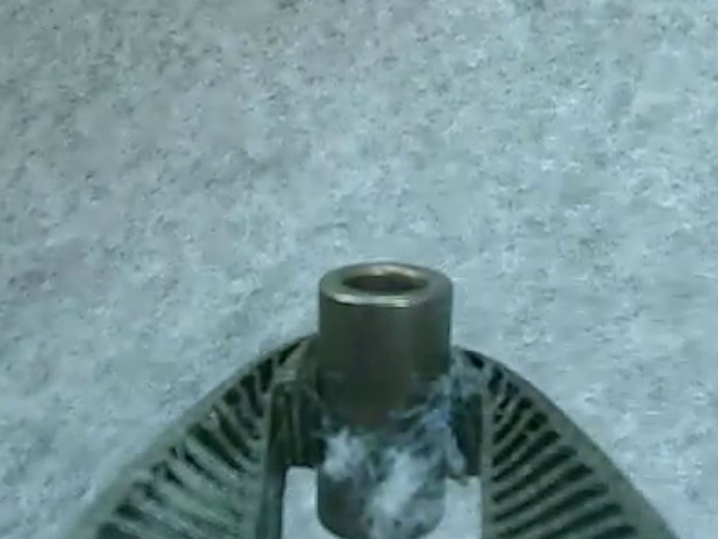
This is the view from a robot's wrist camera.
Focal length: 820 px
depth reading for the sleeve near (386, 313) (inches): 4.1
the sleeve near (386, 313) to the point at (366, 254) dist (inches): 4.5
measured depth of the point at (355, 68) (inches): 9.3
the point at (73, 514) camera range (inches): 8.6
